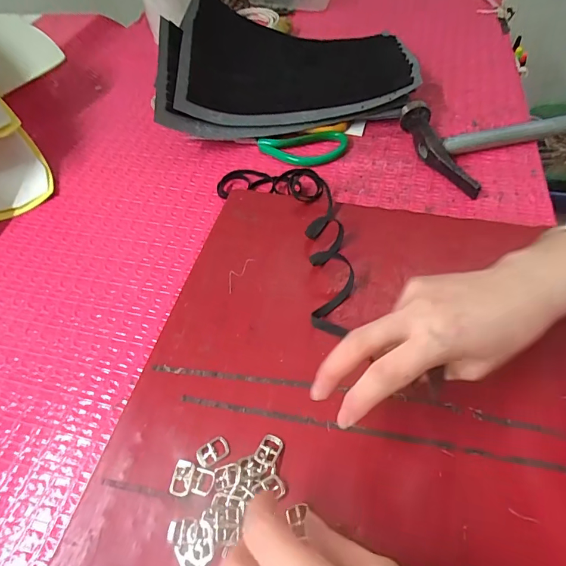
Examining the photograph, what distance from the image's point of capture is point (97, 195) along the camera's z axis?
0.455m

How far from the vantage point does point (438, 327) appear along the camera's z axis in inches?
8.30

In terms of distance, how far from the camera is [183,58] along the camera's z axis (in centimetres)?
49.1

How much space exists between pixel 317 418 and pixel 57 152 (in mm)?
462

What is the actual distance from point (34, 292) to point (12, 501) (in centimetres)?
18.3

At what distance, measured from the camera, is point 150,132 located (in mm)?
521

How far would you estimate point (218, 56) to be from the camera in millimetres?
510

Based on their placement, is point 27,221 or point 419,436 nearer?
point 419,436

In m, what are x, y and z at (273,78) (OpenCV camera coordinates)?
(-0.013, -0.268, 0.528)

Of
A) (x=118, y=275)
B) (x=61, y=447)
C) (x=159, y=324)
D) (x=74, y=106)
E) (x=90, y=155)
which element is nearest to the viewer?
(x=61, y=447)

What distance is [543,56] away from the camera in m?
1.184

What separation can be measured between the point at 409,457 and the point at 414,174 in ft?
0.962

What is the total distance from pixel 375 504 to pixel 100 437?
7.74 inches

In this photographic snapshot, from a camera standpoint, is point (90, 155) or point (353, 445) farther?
point (90, 155)

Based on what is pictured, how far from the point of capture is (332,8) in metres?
0.716

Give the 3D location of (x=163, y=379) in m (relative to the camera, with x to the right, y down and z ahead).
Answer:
(-0.087, 0.071, 0.295)

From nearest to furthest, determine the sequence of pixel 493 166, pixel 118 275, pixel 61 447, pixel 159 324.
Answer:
pixel 61 447
pixel 159 324
pixel 118 275
pixel 493 166

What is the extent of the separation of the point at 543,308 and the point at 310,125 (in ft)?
1.103

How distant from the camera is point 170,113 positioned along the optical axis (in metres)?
0.453

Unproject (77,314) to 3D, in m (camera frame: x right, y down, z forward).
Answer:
(-0.184, 0.028, 0.361)

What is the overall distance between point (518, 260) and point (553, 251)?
0.025m

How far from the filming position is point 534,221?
37.7 cm

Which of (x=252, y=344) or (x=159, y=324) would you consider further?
(x=159, y=324)
